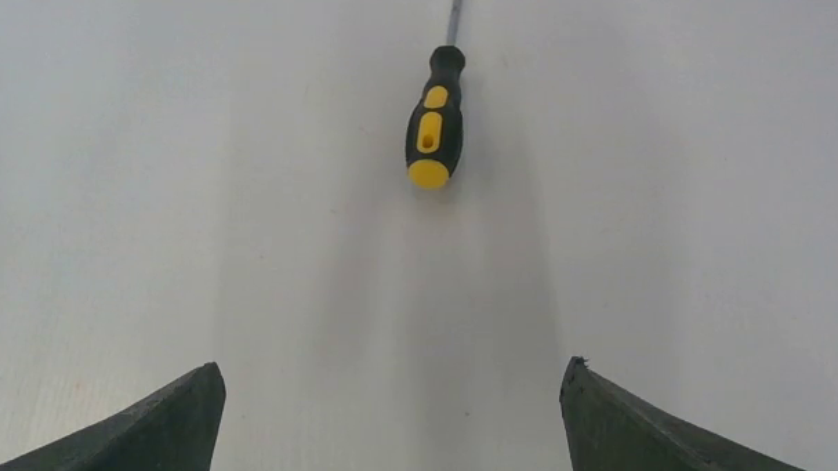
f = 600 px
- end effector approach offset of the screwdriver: 142 millimetres
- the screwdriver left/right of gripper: right
